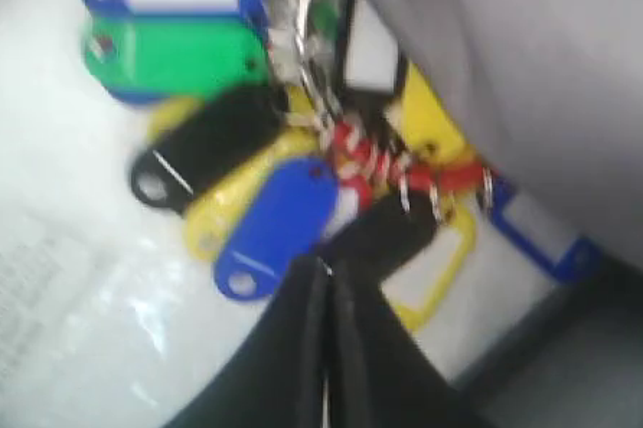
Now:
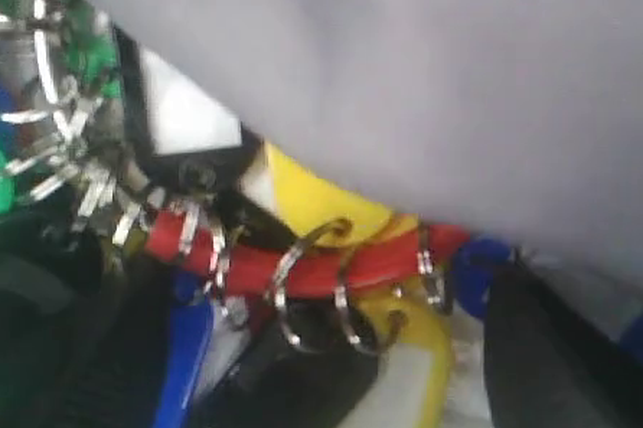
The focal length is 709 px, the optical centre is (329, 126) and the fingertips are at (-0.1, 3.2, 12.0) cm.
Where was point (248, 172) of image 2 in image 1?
[389, 105]
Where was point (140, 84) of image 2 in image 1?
[347, 40]
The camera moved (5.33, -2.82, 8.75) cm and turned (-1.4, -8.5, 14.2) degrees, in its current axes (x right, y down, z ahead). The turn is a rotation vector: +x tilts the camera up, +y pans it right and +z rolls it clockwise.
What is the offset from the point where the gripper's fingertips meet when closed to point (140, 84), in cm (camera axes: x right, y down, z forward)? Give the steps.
In image 1: (347, 40)
Lens distortion: small
With the camera's turn undone = (347, 40) rotated by (1.4, 8.5, -14.2) degrees = (428, 6)
Parallax in x = 428 - 140 = 288 px
Pixels from centre = 428 - 329 = 99 px
Depth = (focal length * move right - pixels from centre * move ahead) / parallax = (709 * 5.33 - 99 * 8.75) / 288 = (3778.97 - 866.25) / 288 = 2912.72 / 288 = 10.1 cm
Right of the camera = (x - centre x) * depth / focal length = (140 - 329) * 10.1 / 709 = -2.7 cm
Down from the camera = (y - centre y) * depth / focal length = (84 - 126) * 10.1 / 709 = -0.6 cm
Offset = (right, down, depth) - fingertips = (-2.7, -0.6, 10.1) - (-0.1, 3.2, 12.0) = (-2.6, -3.8, -1.9) cm
Between the fingers? no
